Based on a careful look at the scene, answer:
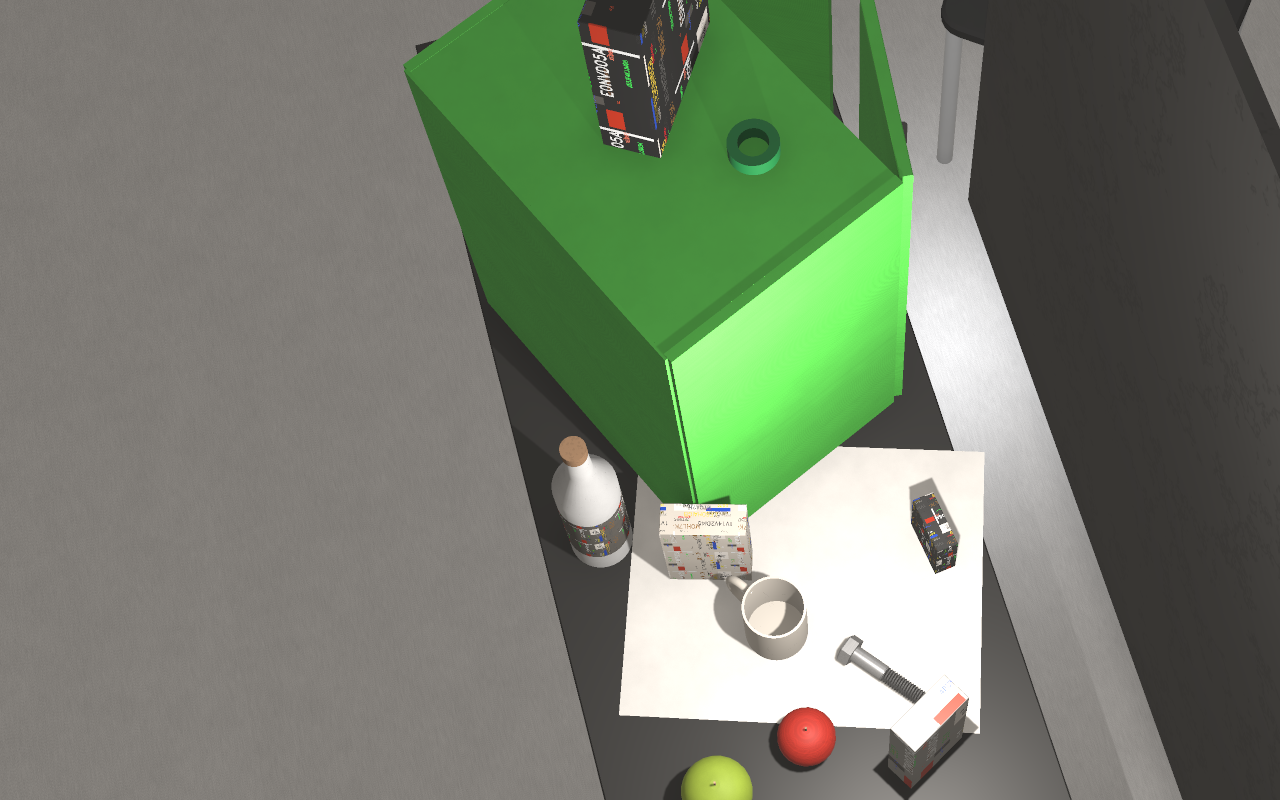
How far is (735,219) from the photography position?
2.185 m

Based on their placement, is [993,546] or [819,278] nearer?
[819,278]

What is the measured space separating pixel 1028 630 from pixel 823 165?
1.538 m

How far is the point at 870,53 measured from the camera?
2.260 m

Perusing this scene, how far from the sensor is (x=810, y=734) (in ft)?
8.200

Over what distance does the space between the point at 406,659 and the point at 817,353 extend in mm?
1435

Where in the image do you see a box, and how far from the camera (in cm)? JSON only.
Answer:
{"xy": [706, 541], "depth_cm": 251.1}

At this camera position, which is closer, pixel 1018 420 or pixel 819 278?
pixel 819 278

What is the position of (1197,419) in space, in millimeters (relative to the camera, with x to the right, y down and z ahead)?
(690, 24, 2728)

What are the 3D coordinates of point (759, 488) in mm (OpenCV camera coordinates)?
(142, 105, 2613)

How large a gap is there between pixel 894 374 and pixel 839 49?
148.2 cm

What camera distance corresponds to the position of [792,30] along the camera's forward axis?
2474 millimetres

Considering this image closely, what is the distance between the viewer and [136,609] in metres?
3.692

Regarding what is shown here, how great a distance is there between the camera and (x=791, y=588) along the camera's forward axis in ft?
8.382

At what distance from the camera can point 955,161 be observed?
3.875 metres

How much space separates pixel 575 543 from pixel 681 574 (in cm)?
13.4

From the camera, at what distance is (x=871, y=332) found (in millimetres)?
2458
